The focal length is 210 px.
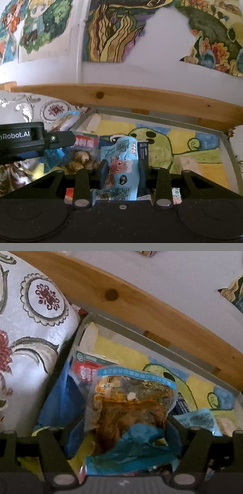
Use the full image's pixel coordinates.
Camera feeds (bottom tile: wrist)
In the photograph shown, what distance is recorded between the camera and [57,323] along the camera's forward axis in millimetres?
197

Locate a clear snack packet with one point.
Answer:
(131, 411)

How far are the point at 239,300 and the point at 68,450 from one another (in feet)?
1.58

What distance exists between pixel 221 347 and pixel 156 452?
316 mm

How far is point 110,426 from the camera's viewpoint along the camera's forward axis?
143 mm

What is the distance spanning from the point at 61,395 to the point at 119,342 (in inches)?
7.09

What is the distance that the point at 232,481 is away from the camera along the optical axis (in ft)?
0.17

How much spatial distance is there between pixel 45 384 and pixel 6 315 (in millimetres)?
67

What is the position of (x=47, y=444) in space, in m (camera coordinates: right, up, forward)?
(-0.033, -0.032, 0.083)

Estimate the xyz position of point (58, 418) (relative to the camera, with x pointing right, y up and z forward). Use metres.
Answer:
(-0.048, -0.035, 0.147)

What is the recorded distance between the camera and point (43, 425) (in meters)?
0.13

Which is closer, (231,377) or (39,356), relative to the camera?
(39,356)

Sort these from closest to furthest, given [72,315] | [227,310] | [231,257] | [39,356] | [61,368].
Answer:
[39,356] < [61,368] < [72,315] < [231,257] < [227,310]

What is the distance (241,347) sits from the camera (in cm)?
47.0

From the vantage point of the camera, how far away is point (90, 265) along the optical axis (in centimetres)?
26.8

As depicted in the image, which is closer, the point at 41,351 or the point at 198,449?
the point at 198,449

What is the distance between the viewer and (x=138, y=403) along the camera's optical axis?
150 mm

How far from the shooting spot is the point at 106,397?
15.3 cm
